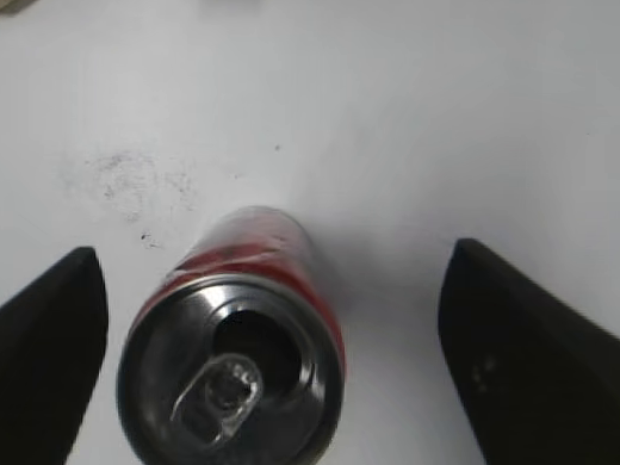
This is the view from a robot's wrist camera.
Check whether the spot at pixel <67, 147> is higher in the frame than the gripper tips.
Yes.
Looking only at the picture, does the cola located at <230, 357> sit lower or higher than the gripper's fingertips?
Lower.
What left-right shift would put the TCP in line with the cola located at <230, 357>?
Left by 1.1 centimetres.
